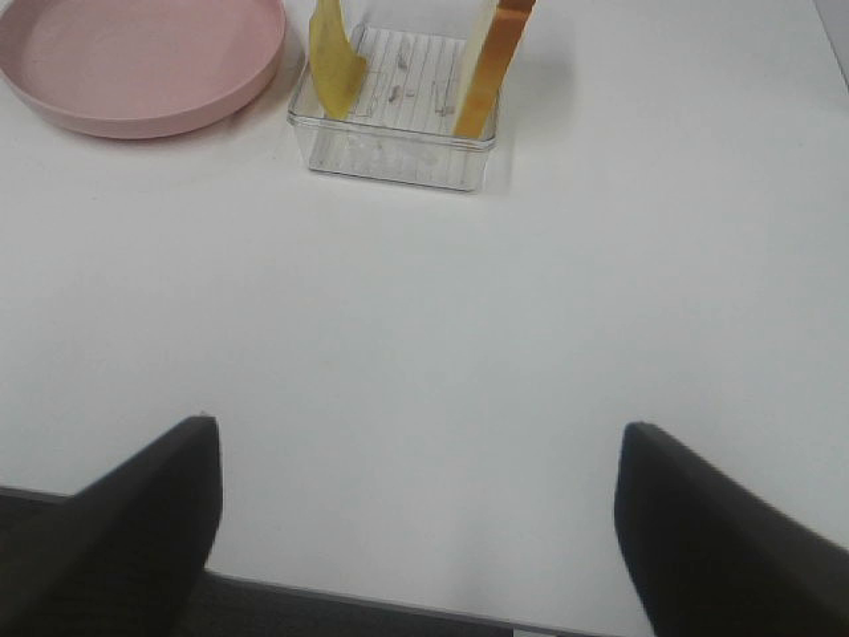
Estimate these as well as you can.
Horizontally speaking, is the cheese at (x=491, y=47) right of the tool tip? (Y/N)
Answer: Y
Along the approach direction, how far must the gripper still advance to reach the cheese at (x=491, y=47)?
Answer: Looks like 0.329 m.
